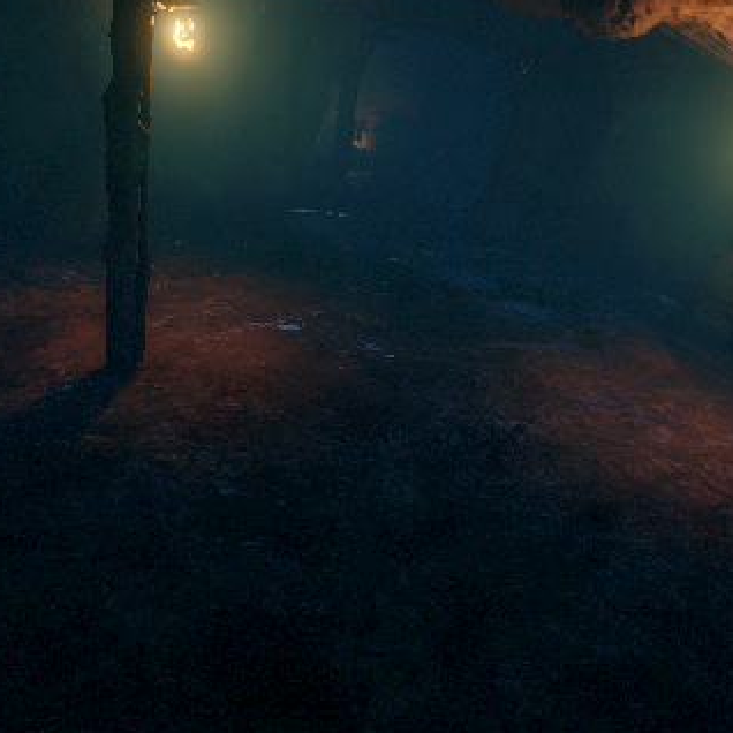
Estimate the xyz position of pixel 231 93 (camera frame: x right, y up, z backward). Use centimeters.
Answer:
(-311, 630, -1731)

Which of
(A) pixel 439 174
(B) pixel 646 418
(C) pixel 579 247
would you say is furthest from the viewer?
(A) pixel 439 174

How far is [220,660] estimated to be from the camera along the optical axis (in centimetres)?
514

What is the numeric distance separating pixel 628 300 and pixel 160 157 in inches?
403

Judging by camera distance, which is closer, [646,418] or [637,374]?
[646,418]

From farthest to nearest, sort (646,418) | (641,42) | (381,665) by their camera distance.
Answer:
(641,42), (646,418), (381,665)

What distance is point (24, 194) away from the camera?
13.3 meters

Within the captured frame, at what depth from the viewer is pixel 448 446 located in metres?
8.47

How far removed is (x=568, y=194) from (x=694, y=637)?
12.9 meters

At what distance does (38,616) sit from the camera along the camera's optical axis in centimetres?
516

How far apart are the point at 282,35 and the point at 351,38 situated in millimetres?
3518

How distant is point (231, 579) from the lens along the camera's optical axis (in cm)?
587

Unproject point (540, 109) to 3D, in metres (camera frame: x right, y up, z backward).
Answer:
(3.93, 5.76, -16.72)

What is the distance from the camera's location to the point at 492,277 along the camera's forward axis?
1543 cm

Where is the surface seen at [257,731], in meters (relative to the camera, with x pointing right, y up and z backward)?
(-0.69, -2.33, -4.63)

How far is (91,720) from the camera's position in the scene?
179 inches

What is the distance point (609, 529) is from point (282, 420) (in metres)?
3.73

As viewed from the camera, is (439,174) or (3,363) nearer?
(3,363)

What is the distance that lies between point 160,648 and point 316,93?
56.3ft

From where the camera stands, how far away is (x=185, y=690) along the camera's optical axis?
16.0 ft

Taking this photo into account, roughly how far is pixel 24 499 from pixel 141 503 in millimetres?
948

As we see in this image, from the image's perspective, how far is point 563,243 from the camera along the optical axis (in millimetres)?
17516

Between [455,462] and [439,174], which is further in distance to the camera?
[439,174]
